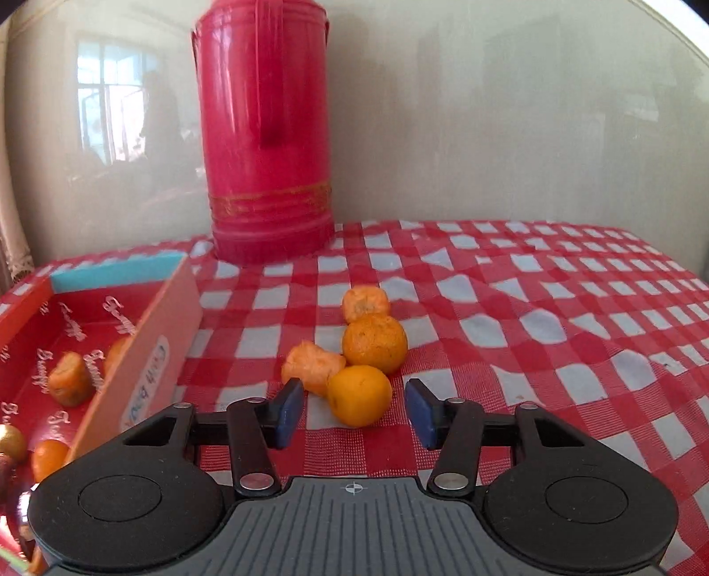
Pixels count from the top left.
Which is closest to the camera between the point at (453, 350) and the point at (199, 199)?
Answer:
point at (453, 350)
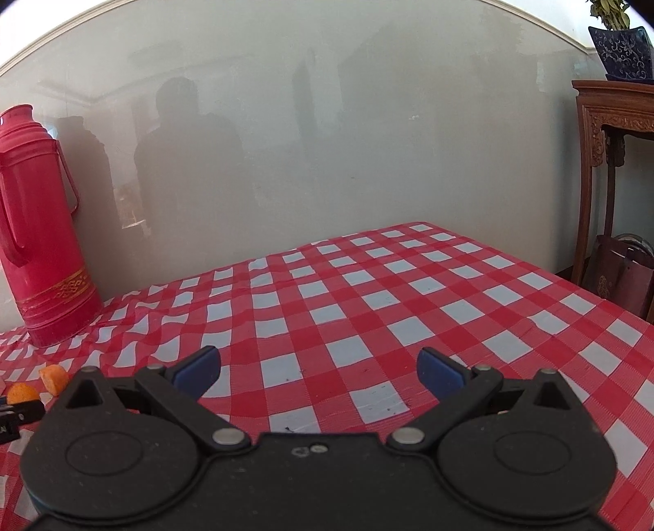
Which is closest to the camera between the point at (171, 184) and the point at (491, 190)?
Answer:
point at (171, 184)
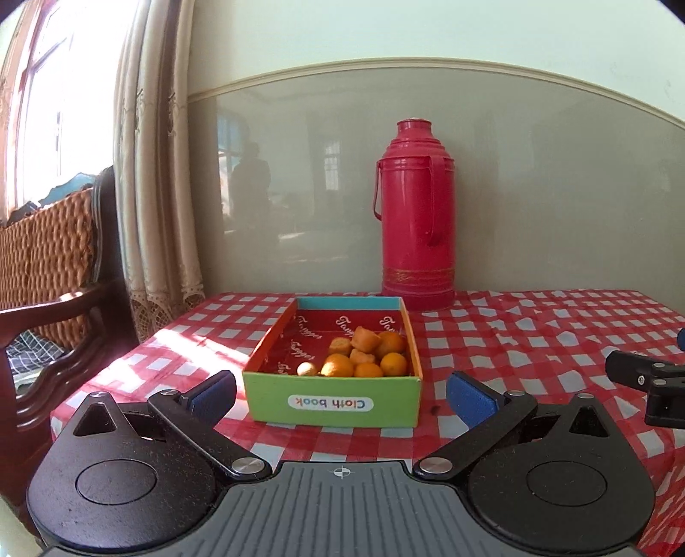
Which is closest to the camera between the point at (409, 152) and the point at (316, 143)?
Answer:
point at (409, 152)
